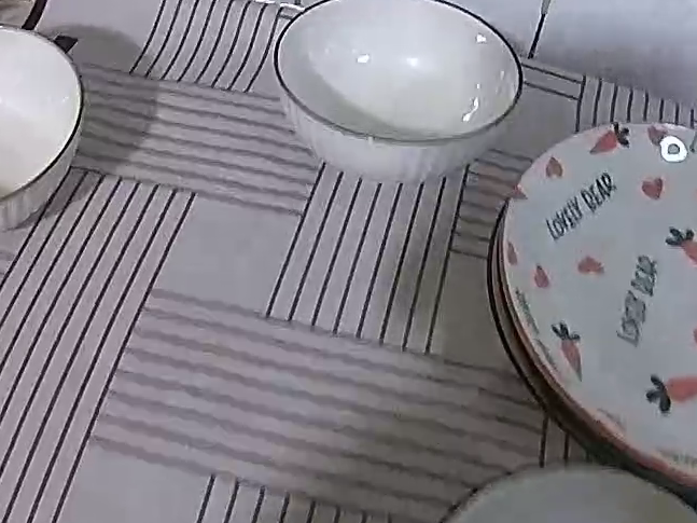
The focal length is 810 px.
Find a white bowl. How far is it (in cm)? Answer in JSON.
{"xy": [394, 86], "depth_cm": 40.7}
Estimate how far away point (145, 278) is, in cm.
34.9
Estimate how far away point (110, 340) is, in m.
0.330
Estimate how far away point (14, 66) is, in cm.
33.9
